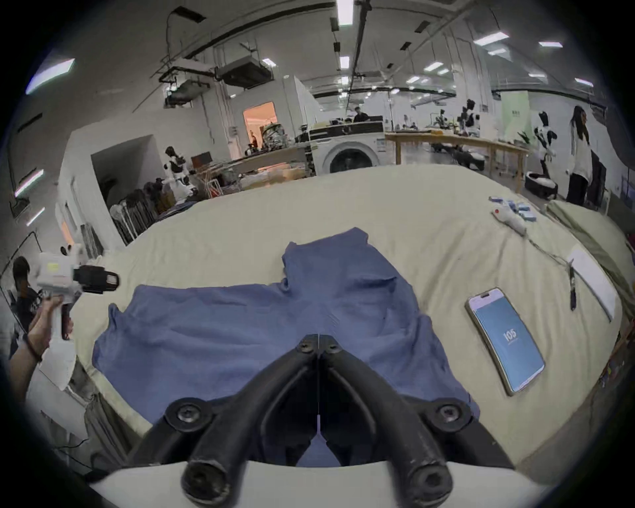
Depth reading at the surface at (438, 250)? 12.0 in.
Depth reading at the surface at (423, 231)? 14.4 in.
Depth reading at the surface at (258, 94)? 178.6 in.
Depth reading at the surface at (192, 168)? 173.0 in.
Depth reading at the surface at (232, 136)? 200.0 in.
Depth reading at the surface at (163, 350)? 8.6 in.
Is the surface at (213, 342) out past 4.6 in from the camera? Yep.
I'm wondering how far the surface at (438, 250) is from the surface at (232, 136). 271.5 in.
